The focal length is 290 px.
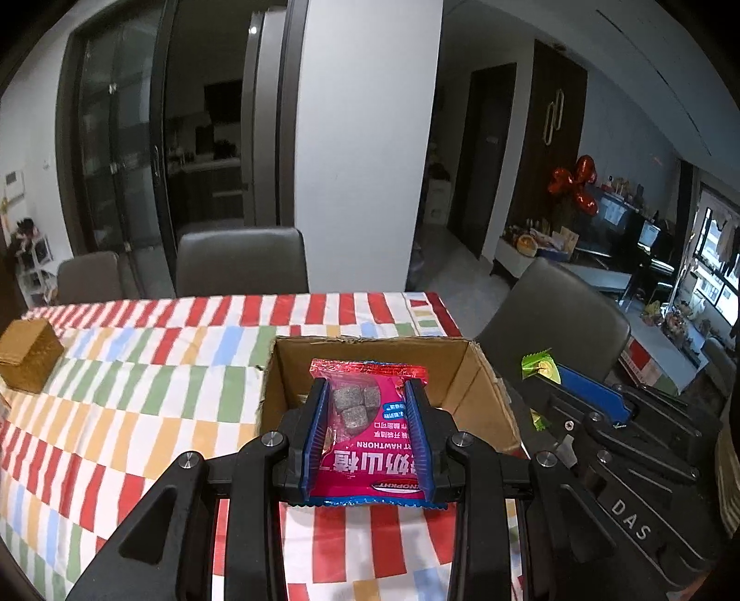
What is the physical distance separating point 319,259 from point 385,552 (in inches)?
52.29

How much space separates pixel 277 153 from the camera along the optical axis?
42.64 inches

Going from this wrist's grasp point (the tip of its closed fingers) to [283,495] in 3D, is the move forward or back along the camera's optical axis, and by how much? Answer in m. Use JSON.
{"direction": "back", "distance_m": 0.064}

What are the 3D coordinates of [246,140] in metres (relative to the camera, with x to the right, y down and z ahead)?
(-0.634, -0.921, 1.198)

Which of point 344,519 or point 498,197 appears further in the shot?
point 498,197

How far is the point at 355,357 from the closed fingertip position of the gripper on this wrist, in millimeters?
189

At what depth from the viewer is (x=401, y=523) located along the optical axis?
27.1 cm

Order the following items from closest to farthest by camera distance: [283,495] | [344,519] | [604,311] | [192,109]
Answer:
[283,495] < [344,519] < [604,311] < [192,109]

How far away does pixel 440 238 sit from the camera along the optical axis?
3.096m

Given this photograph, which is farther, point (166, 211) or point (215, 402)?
point (166, 211)

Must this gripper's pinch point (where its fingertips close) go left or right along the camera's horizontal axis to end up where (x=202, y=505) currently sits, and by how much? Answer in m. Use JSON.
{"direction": "left", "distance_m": 0.045}

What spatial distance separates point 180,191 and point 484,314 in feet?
11.348

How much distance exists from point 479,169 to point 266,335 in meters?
2.954

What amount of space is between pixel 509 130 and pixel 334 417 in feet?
9.186

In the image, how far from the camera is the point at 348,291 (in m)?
1.561

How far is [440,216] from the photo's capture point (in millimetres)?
3391

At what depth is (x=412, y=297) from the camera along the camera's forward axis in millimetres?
668

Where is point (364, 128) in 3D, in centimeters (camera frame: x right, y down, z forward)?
(-1.0, -81.1, 105.0)

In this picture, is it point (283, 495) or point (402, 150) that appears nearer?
point (283, 495)

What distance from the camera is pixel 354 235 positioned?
1.365 m

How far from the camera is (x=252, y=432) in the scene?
354mm

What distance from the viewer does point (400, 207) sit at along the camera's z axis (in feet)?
4.292

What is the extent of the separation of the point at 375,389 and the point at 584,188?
2896mm

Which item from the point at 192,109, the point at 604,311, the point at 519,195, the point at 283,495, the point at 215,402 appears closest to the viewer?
the point at 283,495

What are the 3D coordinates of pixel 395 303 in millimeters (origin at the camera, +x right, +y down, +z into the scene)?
(65, -27, 642)

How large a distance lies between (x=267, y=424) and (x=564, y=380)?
0.236m

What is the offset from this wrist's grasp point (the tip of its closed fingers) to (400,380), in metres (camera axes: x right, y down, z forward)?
(0.016, -0.005, -0.004)
